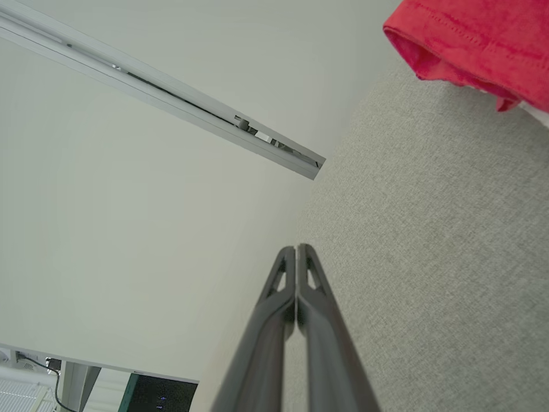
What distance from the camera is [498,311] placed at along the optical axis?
0.125 metres

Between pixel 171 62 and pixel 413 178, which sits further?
pixel 171 62

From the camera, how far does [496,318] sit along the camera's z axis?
0.124 meters

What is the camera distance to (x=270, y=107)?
628 mm

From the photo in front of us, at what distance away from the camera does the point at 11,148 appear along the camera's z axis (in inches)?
22.28

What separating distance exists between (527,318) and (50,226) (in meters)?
0.802

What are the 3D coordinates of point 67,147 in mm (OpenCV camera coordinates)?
(-403, -112, 577)

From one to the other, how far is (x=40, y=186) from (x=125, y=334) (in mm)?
408

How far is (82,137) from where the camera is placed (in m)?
0.573

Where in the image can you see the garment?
(522, 52)

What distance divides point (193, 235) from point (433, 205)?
1.864ft

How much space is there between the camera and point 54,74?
52.6 cm

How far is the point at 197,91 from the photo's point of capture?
0.571 meters

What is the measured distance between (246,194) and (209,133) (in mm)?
147

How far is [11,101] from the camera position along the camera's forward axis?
0.531 metres

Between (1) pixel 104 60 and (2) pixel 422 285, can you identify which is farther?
(1) pixel 104 60

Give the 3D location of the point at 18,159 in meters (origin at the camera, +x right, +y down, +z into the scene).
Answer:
(-0.502, -0.091, 0.578)

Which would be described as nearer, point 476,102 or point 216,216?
point 476,102
